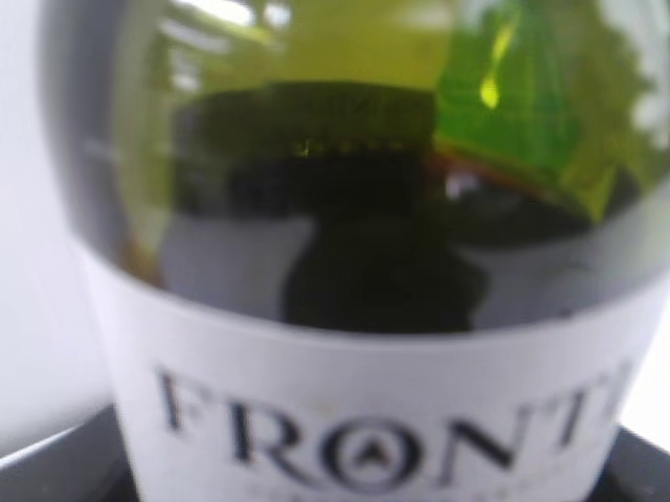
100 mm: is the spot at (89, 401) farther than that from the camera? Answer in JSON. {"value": true}
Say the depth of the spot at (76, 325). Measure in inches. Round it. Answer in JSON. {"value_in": 10}
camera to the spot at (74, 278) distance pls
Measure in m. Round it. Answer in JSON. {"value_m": 0.25}
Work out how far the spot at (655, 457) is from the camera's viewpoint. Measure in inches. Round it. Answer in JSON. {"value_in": 3}
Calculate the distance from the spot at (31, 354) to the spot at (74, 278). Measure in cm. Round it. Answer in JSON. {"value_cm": 4}
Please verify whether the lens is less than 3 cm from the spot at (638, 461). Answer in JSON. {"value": false}
